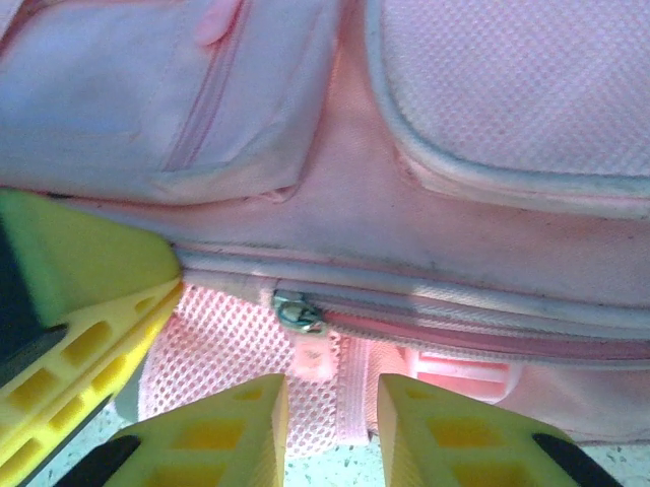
Taking depth into account, the metal zip slider at 295,309 and the spot at 509,381 are 5.8 cm apart.
Looking through the camera, the spot at 313,269 is about 9.7 cm away.
The distance from the spot at 174,51 to the spot at 247,246 is 8.2 cm.
Of the two, the metal zip slider at 295,309 and the spot at 407,445, the farther is the metal zip slider at 295,309.
From the lens, the spot at 630,66 is about 8.7 cm away.
